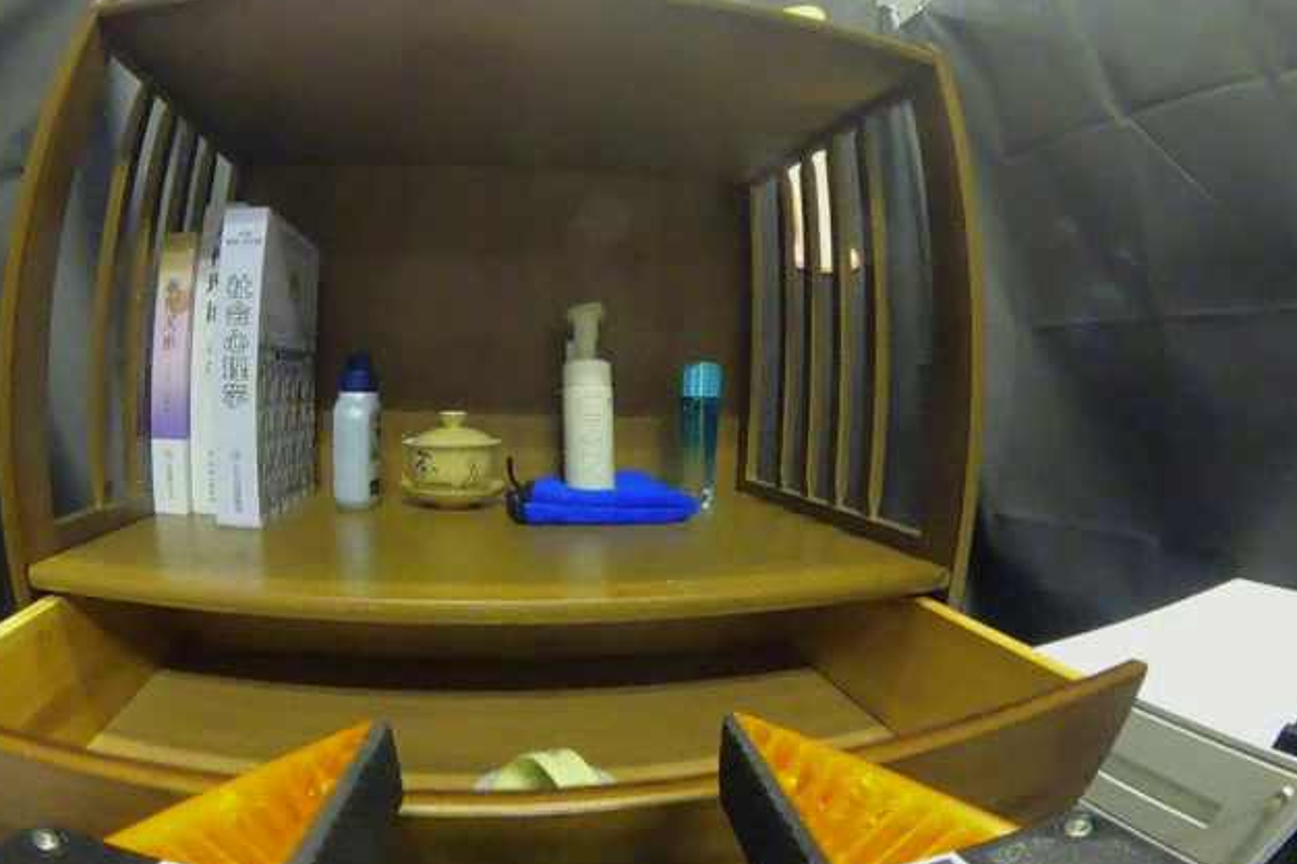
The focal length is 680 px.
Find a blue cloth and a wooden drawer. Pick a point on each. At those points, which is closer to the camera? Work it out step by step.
Blue cloth: at (641, 500), depth ≈ 51.1 cm
Wooden drawer: at (96, 707), depth ≈ 30.3 cm
Compare the depths: 30.3 < 51.1
Closer: wooden drawer
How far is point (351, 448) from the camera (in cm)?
51.4
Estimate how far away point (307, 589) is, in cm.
31.5
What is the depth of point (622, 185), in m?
0.657
